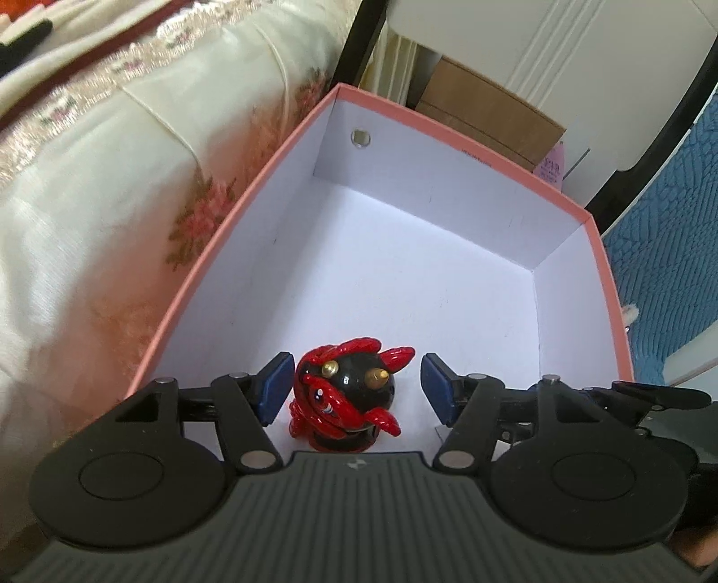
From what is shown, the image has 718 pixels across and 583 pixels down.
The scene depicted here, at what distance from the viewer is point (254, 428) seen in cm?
7.1

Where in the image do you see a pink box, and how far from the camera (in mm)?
(597, 251), 290 mm

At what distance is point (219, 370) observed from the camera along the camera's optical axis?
22.7 cm

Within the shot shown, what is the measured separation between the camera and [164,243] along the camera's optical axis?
0.553ft

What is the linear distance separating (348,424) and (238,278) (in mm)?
127

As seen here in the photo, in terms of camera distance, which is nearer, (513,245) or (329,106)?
(329,106)

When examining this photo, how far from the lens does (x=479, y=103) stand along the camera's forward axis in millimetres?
840

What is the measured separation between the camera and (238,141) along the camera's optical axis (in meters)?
0.203

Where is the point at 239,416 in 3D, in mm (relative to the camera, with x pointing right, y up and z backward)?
(-30, -34, -76)

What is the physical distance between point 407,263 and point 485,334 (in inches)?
4.35

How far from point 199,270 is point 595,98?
36.3 cm

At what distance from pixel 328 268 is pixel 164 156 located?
186 mm

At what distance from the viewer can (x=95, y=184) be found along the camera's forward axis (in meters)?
0.118

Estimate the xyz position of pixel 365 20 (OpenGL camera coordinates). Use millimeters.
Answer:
(4, 242, -242)

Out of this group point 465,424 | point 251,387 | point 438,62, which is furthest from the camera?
point 438,62

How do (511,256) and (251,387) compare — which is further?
(511,256)

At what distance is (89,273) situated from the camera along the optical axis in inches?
4.64

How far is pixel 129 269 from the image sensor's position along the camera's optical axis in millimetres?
145
